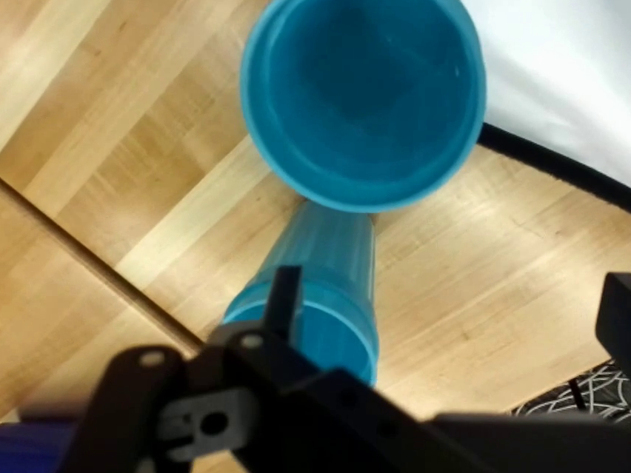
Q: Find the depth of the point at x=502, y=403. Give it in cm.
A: It's about 40.4 centimetres away.
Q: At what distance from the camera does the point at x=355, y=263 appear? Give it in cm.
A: Depth: 26.4 centimetres.
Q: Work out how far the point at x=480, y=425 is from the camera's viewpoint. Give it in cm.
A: Approximately 9.2 centimetres.
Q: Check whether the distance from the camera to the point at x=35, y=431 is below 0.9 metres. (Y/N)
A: Y
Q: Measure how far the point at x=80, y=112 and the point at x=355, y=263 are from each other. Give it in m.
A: Somewhere around 0.203 metres.
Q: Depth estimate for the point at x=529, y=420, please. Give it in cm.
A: Roughly 9.3 centimetres from the viewpoint.
